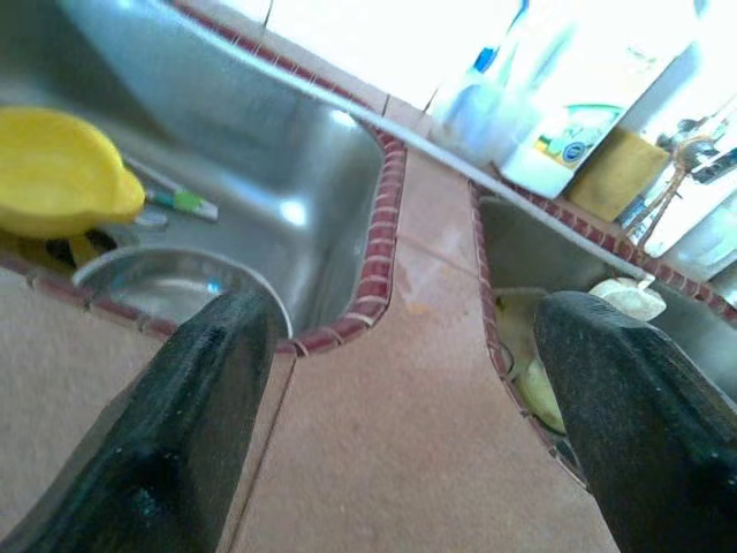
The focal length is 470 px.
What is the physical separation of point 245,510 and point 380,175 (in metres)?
0.281

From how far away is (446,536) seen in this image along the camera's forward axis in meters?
0.159

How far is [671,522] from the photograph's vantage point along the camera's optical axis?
0.063 meters

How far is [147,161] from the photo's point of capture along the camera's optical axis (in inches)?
18.25

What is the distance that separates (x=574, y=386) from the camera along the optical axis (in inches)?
3.46

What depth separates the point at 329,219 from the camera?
1.459 ft

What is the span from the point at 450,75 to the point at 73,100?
1.242ft

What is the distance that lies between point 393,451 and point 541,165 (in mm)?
364

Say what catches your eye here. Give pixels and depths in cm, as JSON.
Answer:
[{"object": "tiled counter strip", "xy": [426, 380], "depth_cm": 21.1}]

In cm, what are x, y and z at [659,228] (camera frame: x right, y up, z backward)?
(31.7, 4.3, -49.8)

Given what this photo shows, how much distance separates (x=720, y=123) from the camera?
46.2 centimetres

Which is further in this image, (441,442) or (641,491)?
(441,442)

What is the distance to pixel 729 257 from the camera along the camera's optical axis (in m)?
0.499

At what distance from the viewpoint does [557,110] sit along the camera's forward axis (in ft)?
1.399

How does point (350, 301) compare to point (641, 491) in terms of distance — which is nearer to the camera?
point (641, 491)

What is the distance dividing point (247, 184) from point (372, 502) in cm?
38.7

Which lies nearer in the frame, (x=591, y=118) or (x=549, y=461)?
(x=549, y=461)

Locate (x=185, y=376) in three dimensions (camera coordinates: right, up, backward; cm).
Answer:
(-2.6, -1.6, -6.6)
